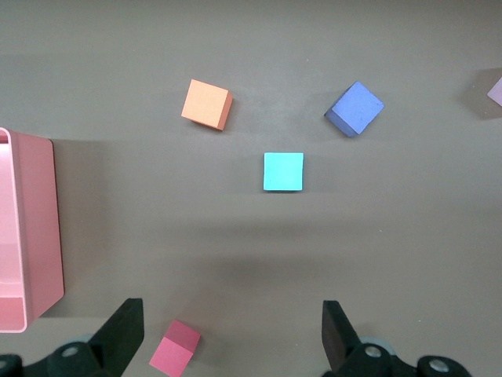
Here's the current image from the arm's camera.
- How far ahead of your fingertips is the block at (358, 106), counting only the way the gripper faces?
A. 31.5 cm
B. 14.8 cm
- A. 31.5 cm
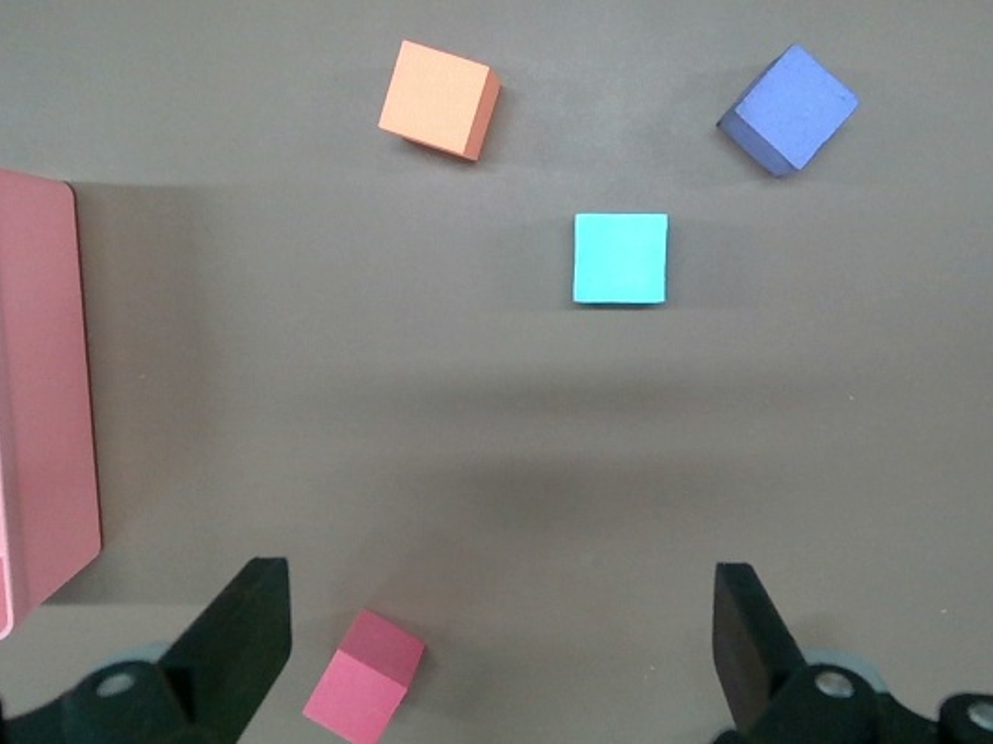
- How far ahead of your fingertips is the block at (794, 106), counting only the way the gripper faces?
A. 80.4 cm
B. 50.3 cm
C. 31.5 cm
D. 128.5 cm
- C. 31.5 cm
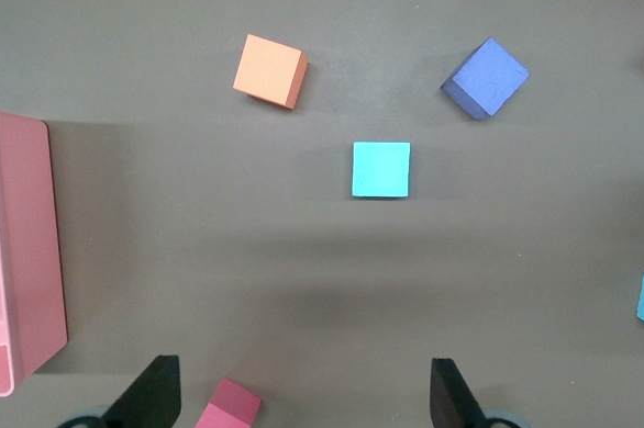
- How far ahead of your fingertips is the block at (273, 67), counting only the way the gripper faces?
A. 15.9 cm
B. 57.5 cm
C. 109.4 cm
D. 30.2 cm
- D. 30.2 cm
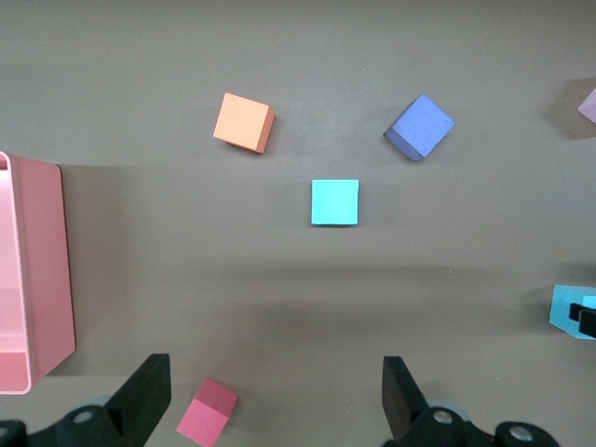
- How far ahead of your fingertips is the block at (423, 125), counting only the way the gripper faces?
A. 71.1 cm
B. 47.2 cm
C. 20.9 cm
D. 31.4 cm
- D. 31.4 cm
